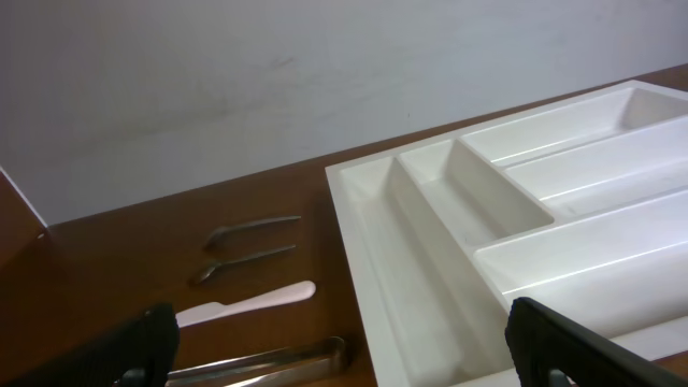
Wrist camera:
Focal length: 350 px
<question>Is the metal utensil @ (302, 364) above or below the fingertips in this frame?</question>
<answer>below</answer>
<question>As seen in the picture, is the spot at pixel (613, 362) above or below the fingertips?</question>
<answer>below</answer>
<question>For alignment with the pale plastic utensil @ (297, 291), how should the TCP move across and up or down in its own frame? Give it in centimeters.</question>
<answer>left by 4.7 cm; down by 16.5 cm</answer>
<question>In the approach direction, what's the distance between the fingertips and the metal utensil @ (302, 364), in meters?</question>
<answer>0.113 m</answer>
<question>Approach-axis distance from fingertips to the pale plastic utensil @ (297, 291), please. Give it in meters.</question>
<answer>0.195 m</answer>
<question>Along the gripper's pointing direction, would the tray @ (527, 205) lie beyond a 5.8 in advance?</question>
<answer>yes</answer>
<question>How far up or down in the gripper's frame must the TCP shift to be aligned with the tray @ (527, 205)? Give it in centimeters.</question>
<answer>down by 7.4 cm</answer>
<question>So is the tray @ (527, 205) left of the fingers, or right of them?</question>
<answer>right</answer>
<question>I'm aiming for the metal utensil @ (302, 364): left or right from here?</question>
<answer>left</answer>
